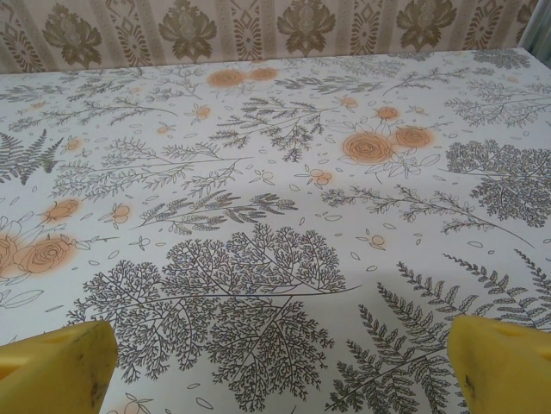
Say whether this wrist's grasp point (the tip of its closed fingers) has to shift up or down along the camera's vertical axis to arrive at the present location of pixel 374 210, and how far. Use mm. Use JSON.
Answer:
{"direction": "up", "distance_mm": 33}

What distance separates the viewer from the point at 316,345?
168 mm

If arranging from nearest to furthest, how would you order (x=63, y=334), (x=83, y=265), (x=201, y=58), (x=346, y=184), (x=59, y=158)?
(x=63, y=334), (x=83, y=265), (x=346, y=184), (x=59, y=158), (x=201, y=58)

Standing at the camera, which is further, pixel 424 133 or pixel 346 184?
pixel 424 133

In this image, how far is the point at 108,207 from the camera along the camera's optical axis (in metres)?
0.240

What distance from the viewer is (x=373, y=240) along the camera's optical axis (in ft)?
0.690

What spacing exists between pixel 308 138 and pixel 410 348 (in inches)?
7.06

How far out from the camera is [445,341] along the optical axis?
0.547 ft

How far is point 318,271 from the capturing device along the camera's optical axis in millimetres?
197

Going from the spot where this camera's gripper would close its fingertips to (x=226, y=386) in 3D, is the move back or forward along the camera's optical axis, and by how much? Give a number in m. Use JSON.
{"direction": "forward", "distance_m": 0.064}

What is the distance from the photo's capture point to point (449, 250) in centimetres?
20.3

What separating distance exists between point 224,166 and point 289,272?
10.9 cm

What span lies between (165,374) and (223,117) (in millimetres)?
222

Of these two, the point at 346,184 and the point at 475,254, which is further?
the point at 346,184

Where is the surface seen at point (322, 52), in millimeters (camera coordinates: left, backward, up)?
(-56, -423, 195)

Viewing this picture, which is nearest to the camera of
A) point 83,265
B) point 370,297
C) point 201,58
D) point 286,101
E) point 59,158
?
point 370,297

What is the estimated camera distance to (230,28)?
40.1 cm

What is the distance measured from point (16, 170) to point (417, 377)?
32.3cm

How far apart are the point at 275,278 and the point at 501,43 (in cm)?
43.4

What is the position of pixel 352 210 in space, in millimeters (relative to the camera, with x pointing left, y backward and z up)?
(-50, -227, -3)

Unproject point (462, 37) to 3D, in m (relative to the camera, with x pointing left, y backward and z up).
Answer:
(-0.229, -0.412, 0.209)

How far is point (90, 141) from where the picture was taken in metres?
0.296

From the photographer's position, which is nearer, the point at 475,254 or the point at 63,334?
the point at 63,334

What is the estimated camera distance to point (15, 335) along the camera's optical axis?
17.8 centimetres

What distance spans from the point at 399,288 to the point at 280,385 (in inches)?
3.28

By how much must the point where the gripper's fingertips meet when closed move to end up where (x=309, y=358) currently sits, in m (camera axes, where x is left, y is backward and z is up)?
(-0.014, -0.071, -0.039)

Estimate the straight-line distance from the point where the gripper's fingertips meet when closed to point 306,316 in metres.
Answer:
0.090
